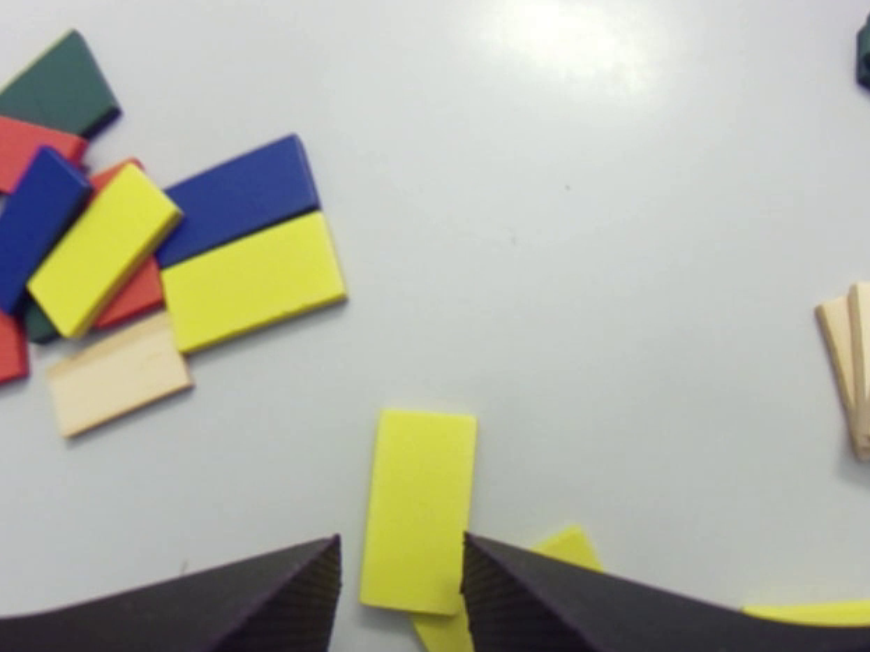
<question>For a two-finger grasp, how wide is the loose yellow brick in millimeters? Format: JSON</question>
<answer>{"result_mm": 21}</answer>
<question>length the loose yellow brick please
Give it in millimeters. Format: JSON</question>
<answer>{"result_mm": 42}</answer>
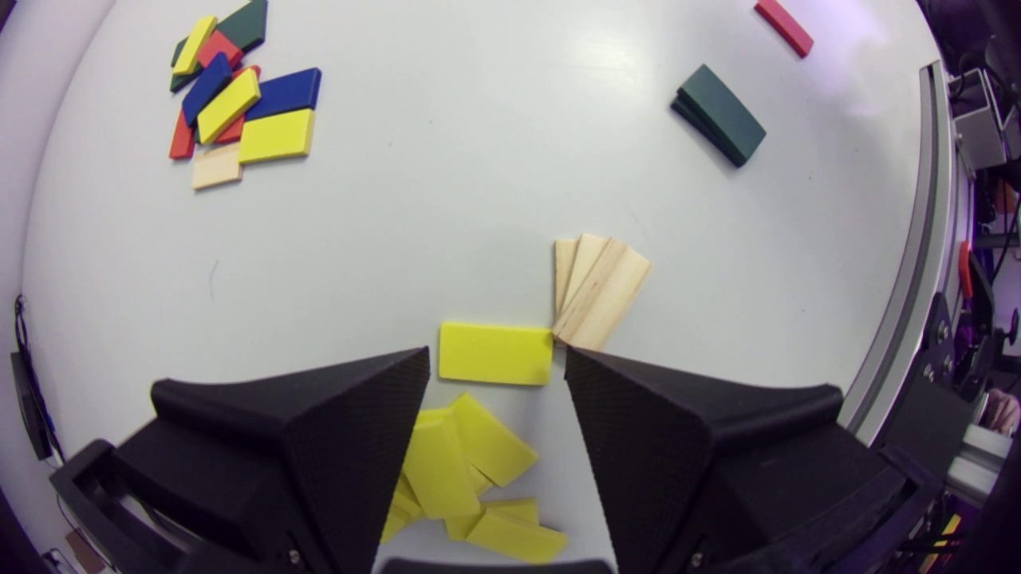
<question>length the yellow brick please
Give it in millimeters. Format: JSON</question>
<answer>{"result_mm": 42}</answer>
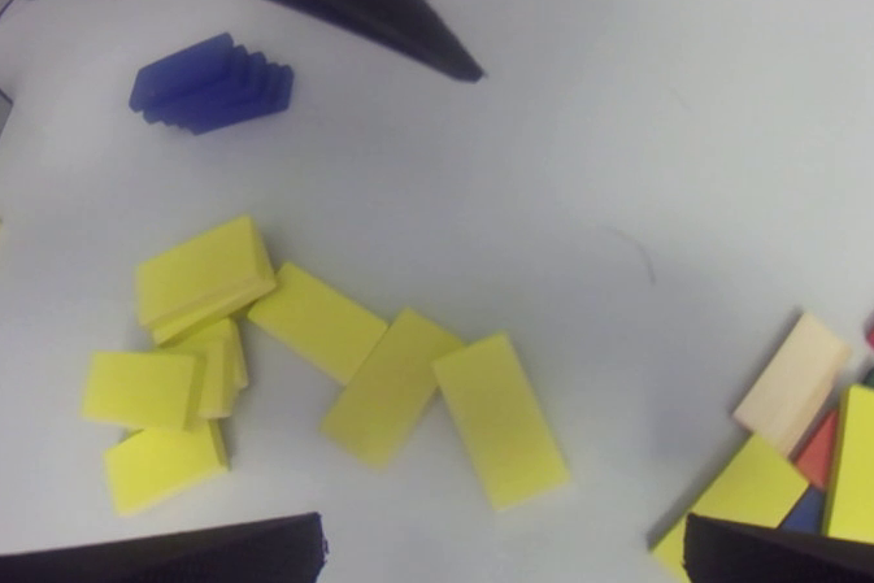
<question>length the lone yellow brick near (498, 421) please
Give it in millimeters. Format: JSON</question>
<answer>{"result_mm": 42}</answer>
